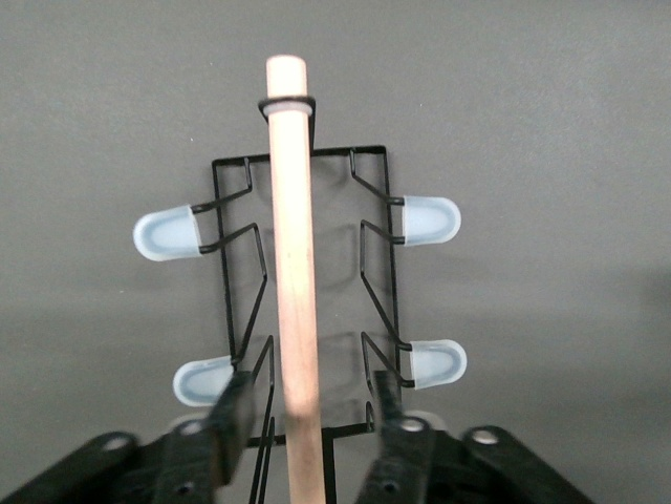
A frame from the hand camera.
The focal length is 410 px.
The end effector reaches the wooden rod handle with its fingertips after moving 0.007 m left, 0.126 m up and 0.013 m back.
